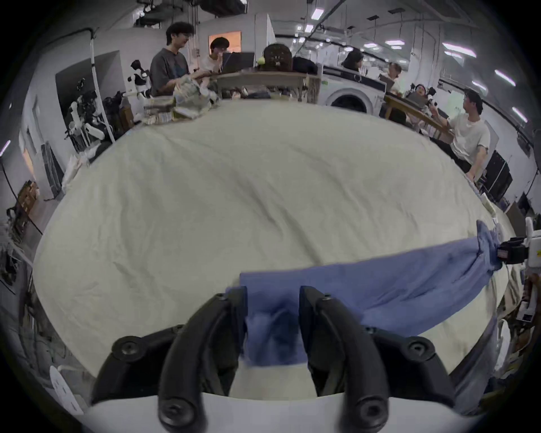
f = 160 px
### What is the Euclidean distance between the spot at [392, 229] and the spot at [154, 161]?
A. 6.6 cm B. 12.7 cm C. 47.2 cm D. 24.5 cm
C. 47.2 cm

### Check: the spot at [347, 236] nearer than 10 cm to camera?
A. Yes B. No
B. No

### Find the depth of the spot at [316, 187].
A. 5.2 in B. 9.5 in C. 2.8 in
B. 9.5 in

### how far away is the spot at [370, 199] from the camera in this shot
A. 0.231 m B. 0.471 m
A. 0.231 m

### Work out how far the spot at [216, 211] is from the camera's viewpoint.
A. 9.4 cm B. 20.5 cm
B. 20.5 cm

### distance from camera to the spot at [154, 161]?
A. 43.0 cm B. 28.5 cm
B. 28.5 cm

